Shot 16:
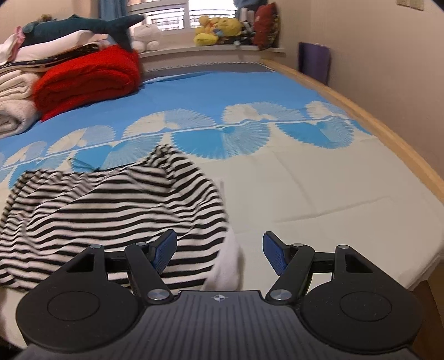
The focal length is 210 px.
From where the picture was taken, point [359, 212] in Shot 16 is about 0.31 m away.
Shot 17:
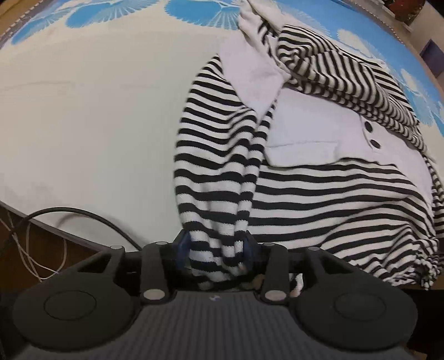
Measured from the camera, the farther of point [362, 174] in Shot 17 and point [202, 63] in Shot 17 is point [202, 63] in Shot 17.
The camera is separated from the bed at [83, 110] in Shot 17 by 0.21 m.
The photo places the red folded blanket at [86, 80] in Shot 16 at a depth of 0.69 m.
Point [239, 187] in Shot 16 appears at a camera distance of 0.37 m.
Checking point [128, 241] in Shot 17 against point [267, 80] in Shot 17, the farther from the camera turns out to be point [267, 80] in Shot 17.
